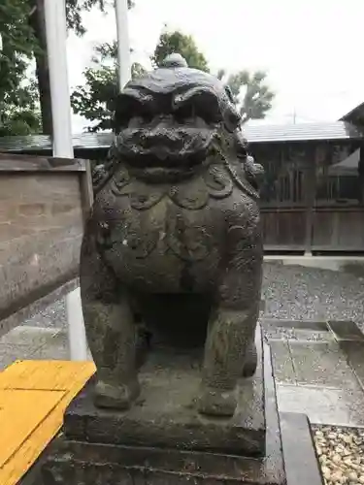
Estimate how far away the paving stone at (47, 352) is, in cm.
312.4
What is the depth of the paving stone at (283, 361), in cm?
280.5
